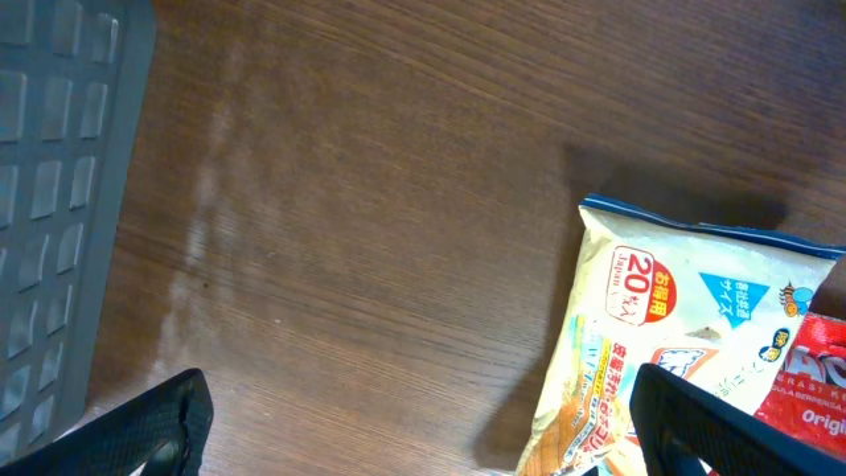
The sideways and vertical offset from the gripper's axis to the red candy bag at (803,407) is 21.4cm right and 11.8cm down.
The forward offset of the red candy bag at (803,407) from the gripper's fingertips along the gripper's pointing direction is 10.3cm.
